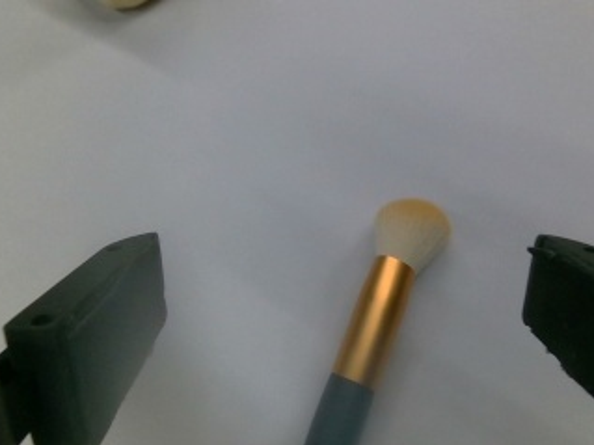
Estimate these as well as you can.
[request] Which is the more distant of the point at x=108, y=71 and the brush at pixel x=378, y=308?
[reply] The point at x=108, y=71, by depth.
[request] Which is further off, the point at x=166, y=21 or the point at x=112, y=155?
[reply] The point at x=166, y=21, I'd say.
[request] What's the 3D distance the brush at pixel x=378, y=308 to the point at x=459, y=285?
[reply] Just about 42 millimetres.
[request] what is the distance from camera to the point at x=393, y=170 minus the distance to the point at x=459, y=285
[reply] Approximately 27 millimetres.
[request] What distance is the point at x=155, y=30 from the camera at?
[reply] Maybe 252 millimetres.
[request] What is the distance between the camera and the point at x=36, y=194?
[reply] I'd estimate 203 millimetres.
